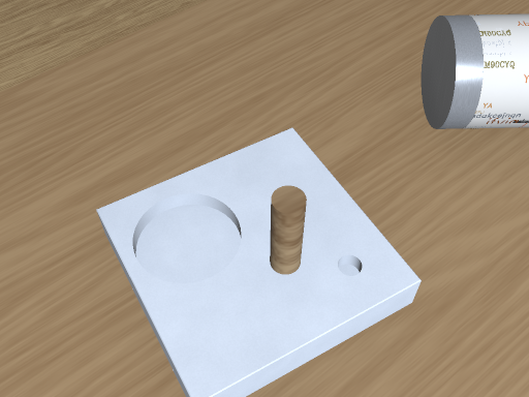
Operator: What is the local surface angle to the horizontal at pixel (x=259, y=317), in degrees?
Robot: 0
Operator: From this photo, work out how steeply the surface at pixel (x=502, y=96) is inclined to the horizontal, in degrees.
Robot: 73
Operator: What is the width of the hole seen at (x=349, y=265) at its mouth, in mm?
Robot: 12
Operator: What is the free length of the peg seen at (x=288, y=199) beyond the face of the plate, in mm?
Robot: 49
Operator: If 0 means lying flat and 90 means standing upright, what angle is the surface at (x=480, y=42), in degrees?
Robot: 20
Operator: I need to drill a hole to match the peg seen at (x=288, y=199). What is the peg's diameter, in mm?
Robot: 15
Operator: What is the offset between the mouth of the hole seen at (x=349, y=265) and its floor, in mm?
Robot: 9
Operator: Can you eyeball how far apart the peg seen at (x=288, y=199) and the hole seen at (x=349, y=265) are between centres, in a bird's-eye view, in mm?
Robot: 31
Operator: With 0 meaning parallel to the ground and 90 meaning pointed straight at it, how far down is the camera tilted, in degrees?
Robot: 52
